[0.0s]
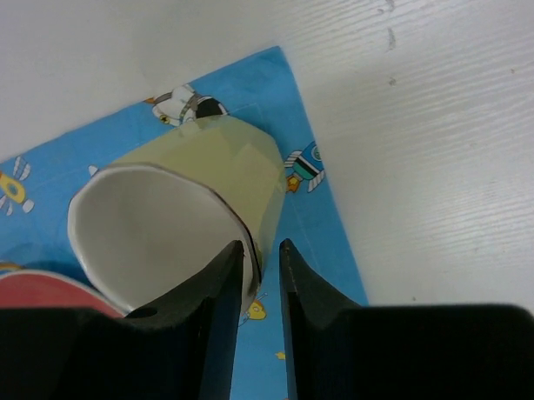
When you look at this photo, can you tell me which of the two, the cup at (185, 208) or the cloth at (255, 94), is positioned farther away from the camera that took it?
the cloth
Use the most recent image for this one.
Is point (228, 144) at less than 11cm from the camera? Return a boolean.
false
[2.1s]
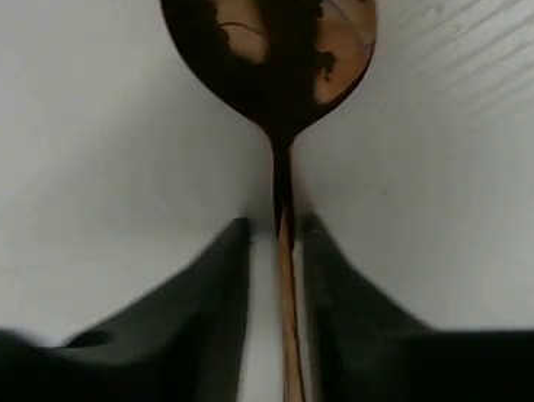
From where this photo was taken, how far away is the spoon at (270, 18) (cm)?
around 11.2cm
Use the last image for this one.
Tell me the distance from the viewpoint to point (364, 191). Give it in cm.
around 14.5cm
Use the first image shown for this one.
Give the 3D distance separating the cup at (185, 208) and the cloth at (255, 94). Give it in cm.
around 8.9cm
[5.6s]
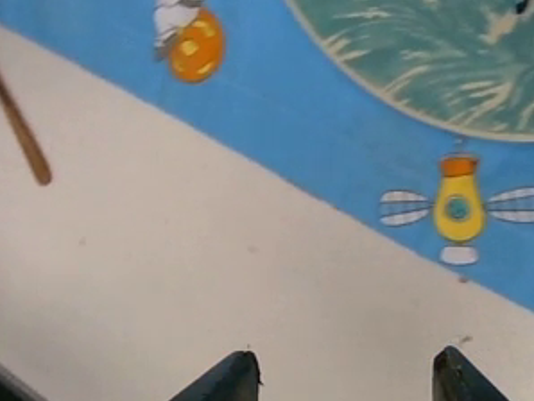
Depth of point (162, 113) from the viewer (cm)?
around 36.2cm
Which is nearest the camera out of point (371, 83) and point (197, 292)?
point (371, 83)
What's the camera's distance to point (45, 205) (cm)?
around 42.1cm
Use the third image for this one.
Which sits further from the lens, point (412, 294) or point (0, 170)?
point (0, 170)
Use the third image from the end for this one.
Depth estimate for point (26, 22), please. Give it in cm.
around 24.4cm
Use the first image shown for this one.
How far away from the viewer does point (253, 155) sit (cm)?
around 18.8cm
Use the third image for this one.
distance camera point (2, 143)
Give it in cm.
around 43.1cm
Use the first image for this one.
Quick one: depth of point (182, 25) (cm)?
around 21.9cm
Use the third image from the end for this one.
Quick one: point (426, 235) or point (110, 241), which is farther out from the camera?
point (426, 235)
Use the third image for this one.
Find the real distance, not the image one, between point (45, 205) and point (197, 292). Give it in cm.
around 11.1cm
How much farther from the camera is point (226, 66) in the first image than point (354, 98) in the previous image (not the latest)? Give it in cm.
9.3cm
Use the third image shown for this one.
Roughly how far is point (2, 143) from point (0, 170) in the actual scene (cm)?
around 1.6cm
